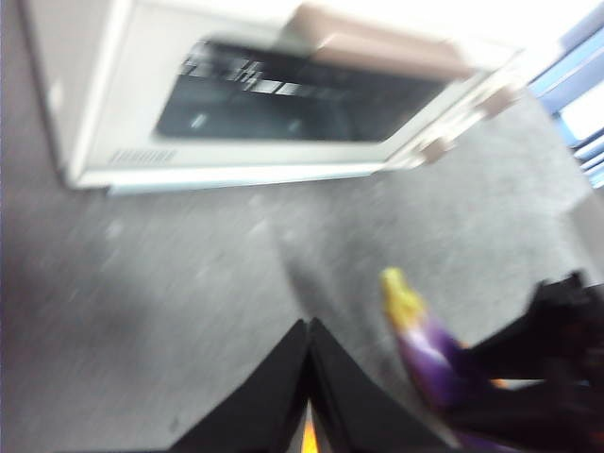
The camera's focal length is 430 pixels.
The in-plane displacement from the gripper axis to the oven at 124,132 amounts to 0.111m to the left and 0.034m up.
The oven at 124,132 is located 0.193m from the end effector's fingertips.
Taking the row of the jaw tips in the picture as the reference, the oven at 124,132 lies above it.
